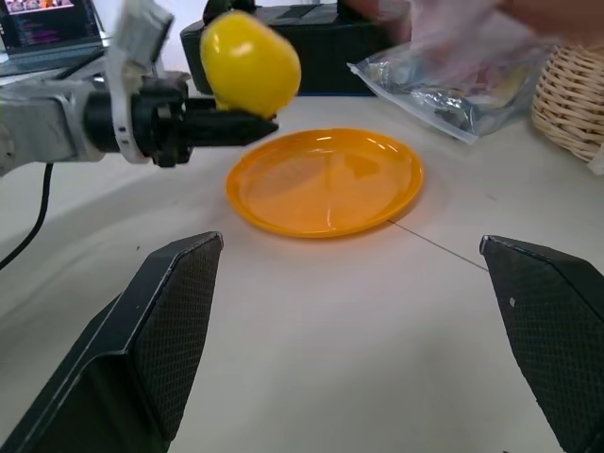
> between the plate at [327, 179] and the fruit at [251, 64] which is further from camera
the plate
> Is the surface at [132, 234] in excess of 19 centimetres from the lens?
yep
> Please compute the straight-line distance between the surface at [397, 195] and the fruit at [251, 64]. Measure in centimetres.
around 17.4 centimetres
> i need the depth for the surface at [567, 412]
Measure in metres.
around 0.069 metres
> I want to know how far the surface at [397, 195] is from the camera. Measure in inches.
around 13.8 inches
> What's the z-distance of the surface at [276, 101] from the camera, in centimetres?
around 30.3 centimetres
